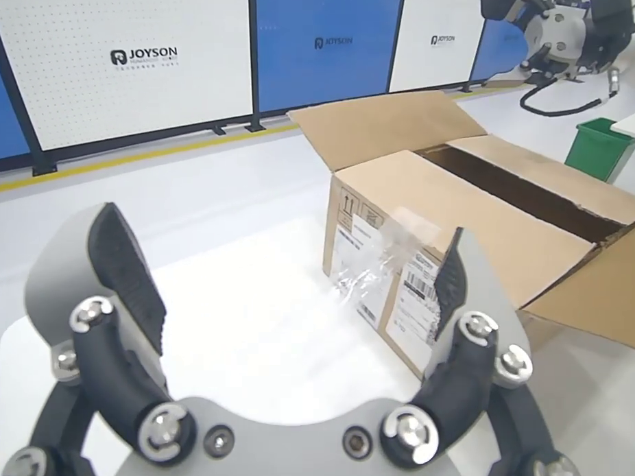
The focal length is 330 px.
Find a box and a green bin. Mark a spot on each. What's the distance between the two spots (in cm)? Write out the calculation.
Box: at (580, 252), depth ≈ 25.7 cm
Green bin: at (598, 151), depth ≈ 158.8 cm
Offset in the image plane ≈ 137.9 cm
Depth offset = 158.8 − 25.7 = 133.1 cm
Distance = √(offset in the image plane² + depth offset²) = √(137.9² + 133.1²) = 191.7 cm
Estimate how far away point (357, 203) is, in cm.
36.3
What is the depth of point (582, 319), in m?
0.204
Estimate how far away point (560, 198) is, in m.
0.343
